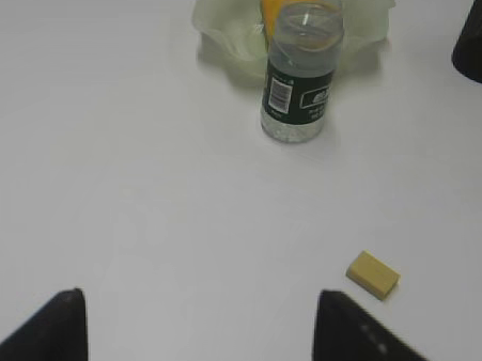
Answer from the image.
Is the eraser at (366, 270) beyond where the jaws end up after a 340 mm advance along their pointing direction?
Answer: No
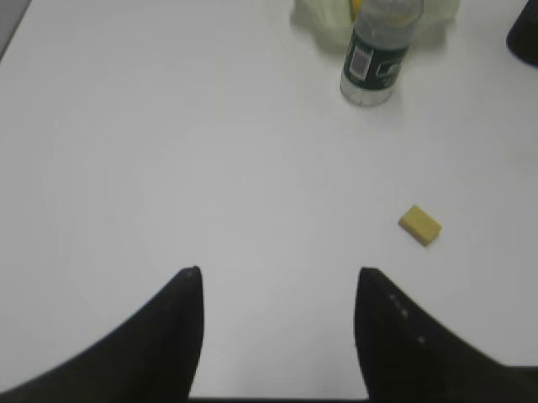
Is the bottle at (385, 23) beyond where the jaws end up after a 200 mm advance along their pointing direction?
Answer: Yes
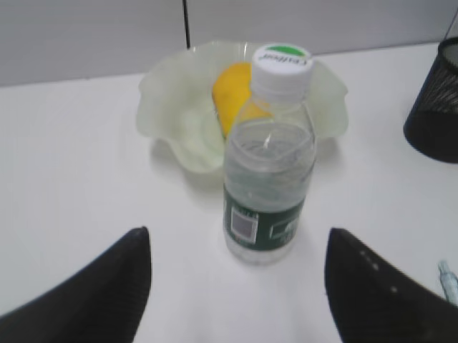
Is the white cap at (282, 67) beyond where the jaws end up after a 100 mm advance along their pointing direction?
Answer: No
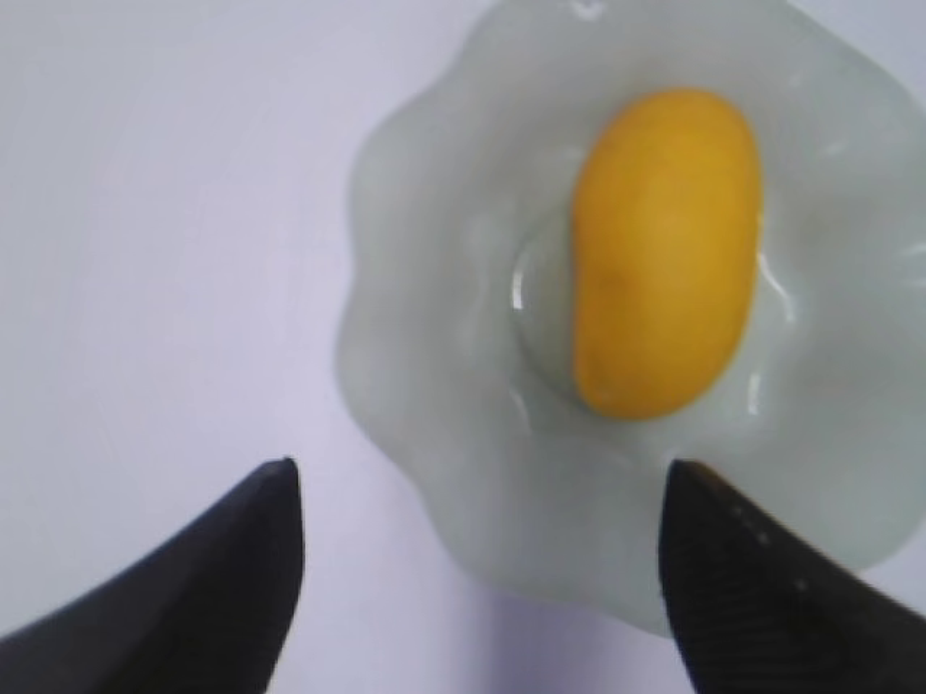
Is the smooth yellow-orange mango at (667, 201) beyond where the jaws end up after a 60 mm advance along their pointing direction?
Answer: Yes
